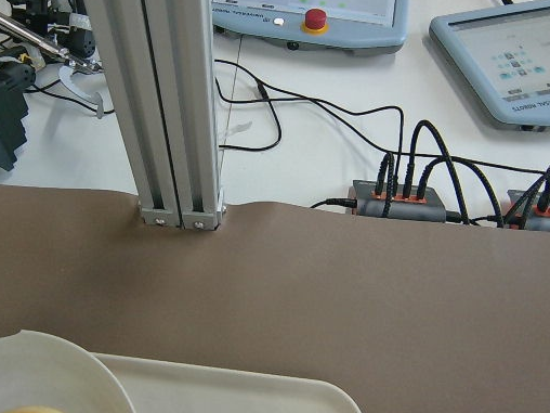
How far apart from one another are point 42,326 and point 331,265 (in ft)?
0.75

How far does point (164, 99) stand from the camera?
11.97 inches

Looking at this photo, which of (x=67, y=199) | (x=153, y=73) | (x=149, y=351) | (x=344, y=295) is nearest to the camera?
(x=153, y=73)

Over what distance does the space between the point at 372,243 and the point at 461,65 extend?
37.5 centimetres

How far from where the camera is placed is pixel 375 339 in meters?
0.38

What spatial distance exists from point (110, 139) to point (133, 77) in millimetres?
337

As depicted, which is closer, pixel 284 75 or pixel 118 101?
pixel 118 101

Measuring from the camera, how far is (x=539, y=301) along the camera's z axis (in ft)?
1.33

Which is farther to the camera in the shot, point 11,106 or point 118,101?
point 11,106

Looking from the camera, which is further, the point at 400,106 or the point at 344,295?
the point at 400,106

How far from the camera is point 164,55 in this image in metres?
0.28

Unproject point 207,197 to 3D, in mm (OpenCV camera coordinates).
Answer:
(-53, -7, 388)

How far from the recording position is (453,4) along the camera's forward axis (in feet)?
2.61

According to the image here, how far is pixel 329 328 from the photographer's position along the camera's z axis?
1.252 ft

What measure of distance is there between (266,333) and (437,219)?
245 mm

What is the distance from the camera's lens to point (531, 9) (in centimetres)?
74.1

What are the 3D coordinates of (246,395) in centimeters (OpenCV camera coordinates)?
(-2.0, 13.2, 34.8)

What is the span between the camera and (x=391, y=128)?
64.4 cm

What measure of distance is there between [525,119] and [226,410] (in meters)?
0.50

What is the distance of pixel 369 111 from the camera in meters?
0.66

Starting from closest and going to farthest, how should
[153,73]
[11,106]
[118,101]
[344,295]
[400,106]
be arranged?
[153,73] → [118,101] → [344,295] → [11,106] → [400,106]

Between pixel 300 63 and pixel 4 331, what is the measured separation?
0.51 meters

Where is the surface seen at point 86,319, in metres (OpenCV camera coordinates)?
(-0.143, 0.085, 0.372)
